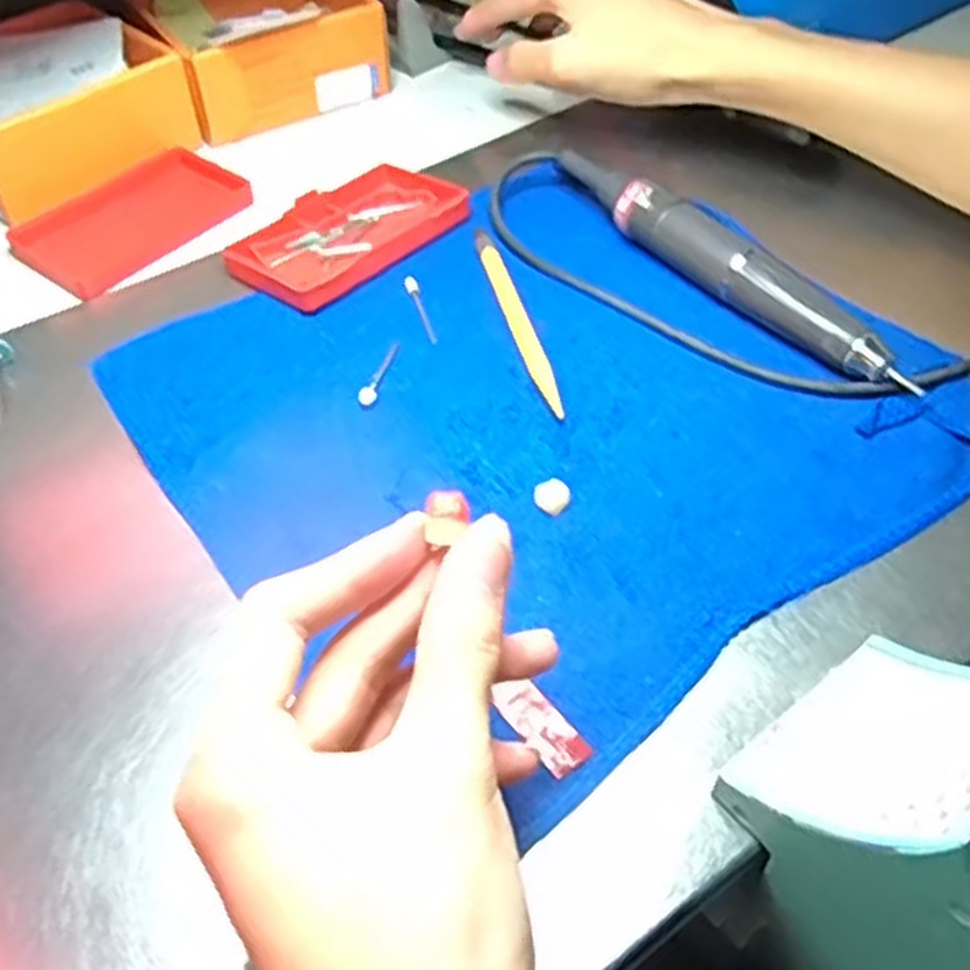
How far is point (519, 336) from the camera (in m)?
0.422
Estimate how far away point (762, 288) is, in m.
0.417
